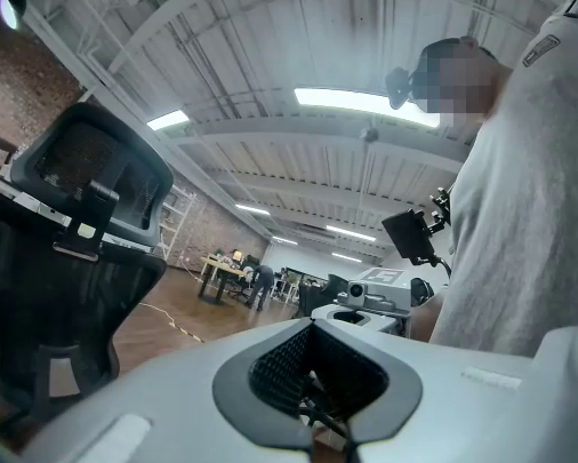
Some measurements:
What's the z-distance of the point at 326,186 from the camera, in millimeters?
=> About 3526 millimeters from the camera.
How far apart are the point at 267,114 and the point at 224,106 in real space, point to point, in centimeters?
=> That's roughly 75.8 centimeters.
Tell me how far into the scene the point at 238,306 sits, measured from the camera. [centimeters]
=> That's 356.6 centimeters.
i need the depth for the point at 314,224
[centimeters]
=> Looks like 505.6 centimeters.
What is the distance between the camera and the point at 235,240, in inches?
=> Somewhere near 231.6 inches.
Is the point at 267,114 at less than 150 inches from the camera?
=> yep
